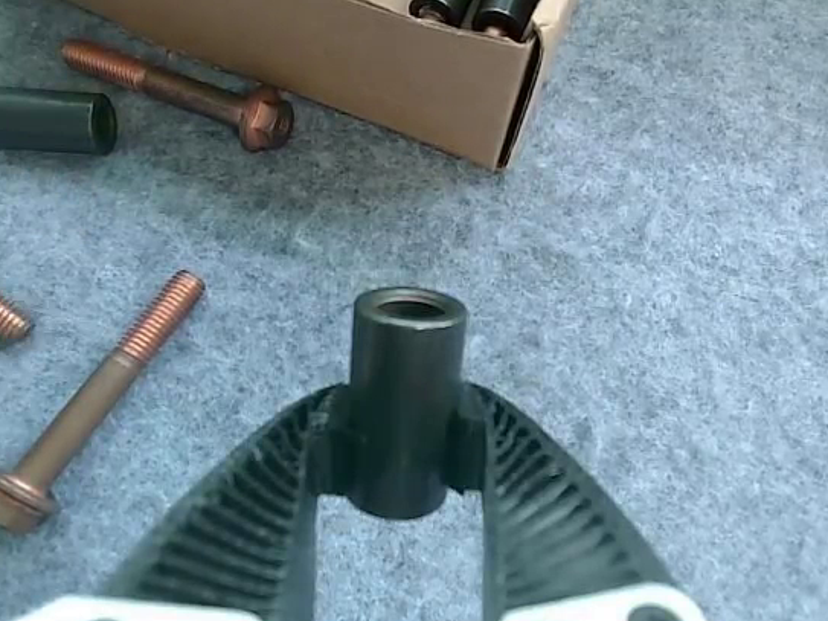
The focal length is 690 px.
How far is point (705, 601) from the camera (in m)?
0.18
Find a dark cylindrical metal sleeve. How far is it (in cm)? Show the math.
Pixel: (51, 121)
Opposite edges: (47, 150), (50, 90)
Apparent size = sqrt((50 - 47)^2 + (150 - 90)^2) = 60 px
Real size: about 1.8 cm
Depth = focal length * real size / apparent size = 690 * 1.8 / 60 = 20.7 cm
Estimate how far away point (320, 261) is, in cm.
21.2
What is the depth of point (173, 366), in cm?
19.7
